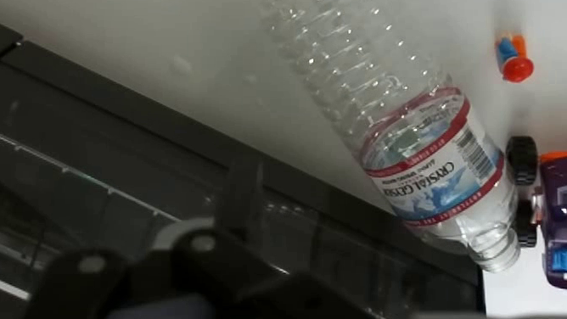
Query: distance from camera to the surface at x=558, y=31? A rough figure will do. Say it as you would aloud.
Result: thirty-two centimetres
Query: Does the surface at x=559, y=137 fall at a range of less than 10 centimetres from the camera?
Result: no
Query: Give me the direct distance from the surface at x=126, y=71 to the surface at x=558, y=31. A rough figure will do. Say it as you would aloud.
Result: twenty-five centimetres
Query: Which is further into the scene, the surface at x=42, y=224 or the surface at x=341, y=195?
Result: the surface at x=341, y=195
Query: How far from the surface at x=42, y=224 is the surface at x=310, y=114? A rough figure will do. Say it as you would aloud.
Result: sixteen centimetres
Query: Please tell me the depth of the surface at x=126, y=71 as seen from the camera. A rough figure will do. Say it as you would aloud.
Result: thirty-eight centimetres
